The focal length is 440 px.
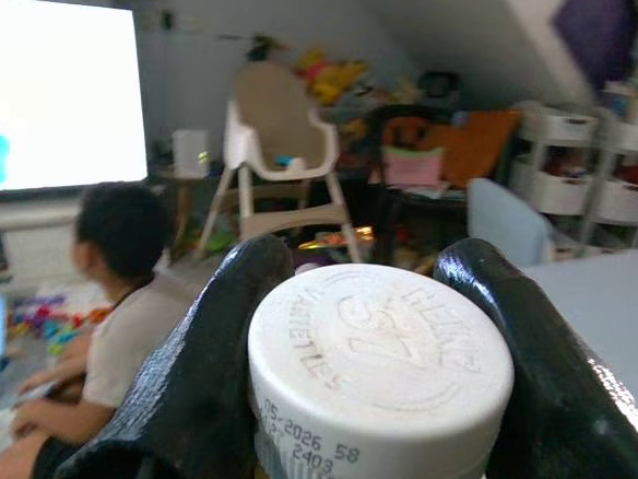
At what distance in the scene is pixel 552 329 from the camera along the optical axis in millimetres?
63

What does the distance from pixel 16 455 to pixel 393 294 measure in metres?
1.127

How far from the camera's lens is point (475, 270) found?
7.7 centimetres

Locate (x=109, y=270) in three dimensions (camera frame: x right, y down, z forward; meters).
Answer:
(-0.411, 0.061, 0.875)

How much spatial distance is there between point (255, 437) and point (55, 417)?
1.091m

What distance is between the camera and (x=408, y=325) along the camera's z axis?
0.218 ft

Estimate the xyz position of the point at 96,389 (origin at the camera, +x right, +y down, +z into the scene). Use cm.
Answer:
(-42.6, 28.8, 85.5)

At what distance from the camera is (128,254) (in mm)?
870

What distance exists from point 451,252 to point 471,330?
0.026m

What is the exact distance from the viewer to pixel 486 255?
0.275 ft

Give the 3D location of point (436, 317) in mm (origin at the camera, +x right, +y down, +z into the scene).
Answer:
(18, 12, 68)

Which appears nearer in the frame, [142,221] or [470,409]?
[470,409]

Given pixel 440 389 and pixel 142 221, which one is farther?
pixel 142 221

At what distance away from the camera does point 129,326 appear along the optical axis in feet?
2.846

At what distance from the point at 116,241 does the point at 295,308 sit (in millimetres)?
876

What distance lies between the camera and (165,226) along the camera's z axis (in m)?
0.916

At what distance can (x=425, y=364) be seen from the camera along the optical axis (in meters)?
0.061

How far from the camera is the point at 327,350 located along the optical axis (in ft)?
0.201

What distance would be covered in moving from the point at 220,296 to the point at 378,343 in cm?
2.4

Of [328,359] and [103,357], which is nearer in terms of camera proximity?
[328,359]
